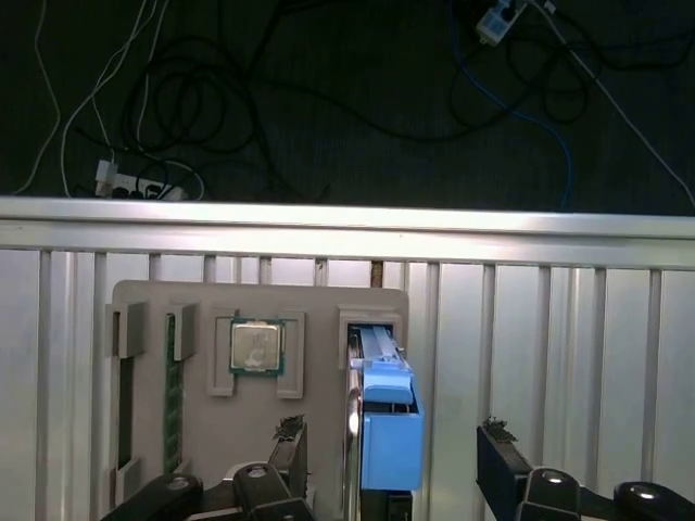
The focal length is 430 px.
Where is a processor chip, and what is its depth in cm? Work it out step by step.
Pixel: (256, 339)
Opposite edges: (255, 371), (257, 320)
Size in the image = sqrt((257 - 255)^2 + (371 - 320)^2) = 51 px
Physical size: about 3.4 cm
Distance = focal length * physical size / size in the image = 430 * 3.4 / 51 = 28.7 cm
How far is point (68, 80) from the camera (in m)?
1.137
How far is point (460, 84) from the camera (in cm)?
110.2
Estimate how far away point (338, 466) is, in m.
0.297
